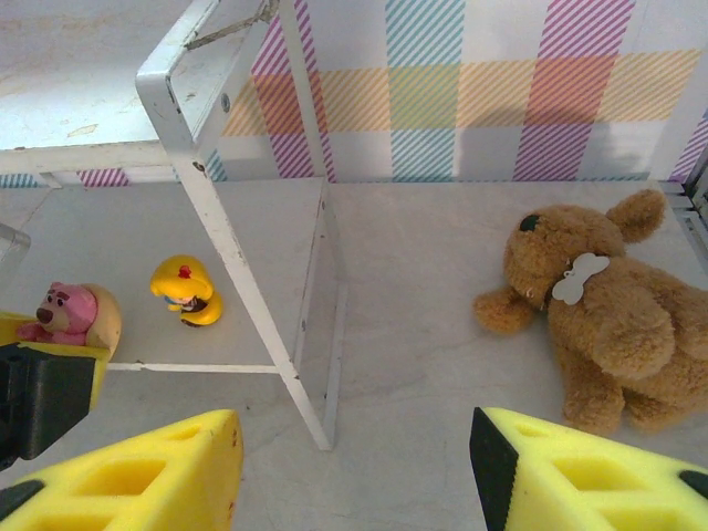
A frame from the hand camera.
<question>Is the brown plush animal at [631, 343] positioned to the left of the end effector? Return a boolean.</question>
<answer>False</answer>
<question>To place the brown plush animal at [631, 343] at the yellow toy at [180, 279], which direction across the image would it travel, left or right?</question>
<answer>Left.</answer>
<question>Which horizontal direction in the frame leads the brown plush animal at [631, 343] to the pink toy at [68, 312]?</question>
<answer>Left.</answer>
